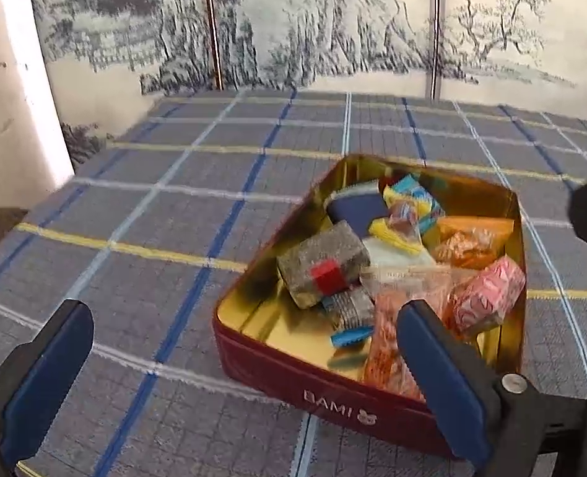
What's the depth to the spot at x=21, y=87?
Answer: 79.0 centimeters
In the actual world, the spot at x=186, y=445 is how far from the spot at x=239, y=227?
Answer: 21.0 centimeters
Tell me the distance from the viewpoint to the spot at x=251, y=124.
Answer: 56.3 centimeters
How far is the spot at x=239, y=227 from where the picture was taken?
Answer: 35.4 centimeters
